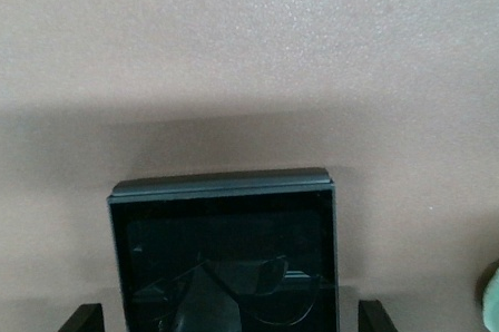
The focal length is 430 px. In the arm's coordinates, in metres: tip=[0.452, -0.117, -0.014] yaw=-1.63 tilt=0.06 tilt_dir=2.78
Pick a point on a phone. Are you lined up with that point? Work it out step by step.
Phone: pixel (225, 286)
Where the gripper would land: (231, 310)
Error right in the picture ≈ 0.000 m
Error up in the picture ≈ 0.020 m
Picture right, in the arm's axes = (cos(yaw), sin(yaw)) = (cos(-1.63), sin(-1.63)) = (-0.059, -0.998)
Picture up, in the arm's axes = (-sin(yaw), cos(yaw)) = (0.998, -0.059)
Move = error right · picture right + error up · picture up = 0.000 · (-0.059, -0.998) + 0.020 · (0.998, -0.059) = (0.020, -0.001) m
Goal = tip + move = (0.452, -0.117) + (0.020, -0.001) = (0.472, -0.118) m
Length of the move = √(0.020² + (-0.001)²) = 0.02002 m
Lined up (within 0.02 m)? 0.02002 ≥ 0.02, so no
